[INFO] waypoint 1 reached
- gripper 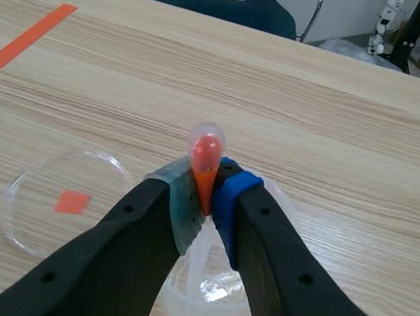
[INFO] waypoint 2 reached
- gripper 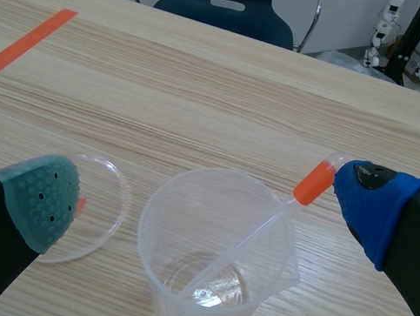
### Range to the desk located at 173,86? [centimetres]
36.9 cm.

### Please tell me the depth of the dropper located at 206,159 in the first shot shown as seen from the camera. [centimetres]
10.9 cm.

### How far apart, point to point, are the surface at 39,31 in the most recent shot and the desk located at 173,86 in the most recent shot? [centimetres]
17.5 cm.

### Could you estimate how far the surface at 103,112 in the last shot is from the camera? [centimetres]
33.5 cm.

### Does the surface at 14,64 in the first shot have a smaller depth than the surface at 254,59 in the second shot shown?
Yes.

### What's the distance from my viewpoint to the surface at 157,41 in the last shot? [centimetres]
41.8 cm.

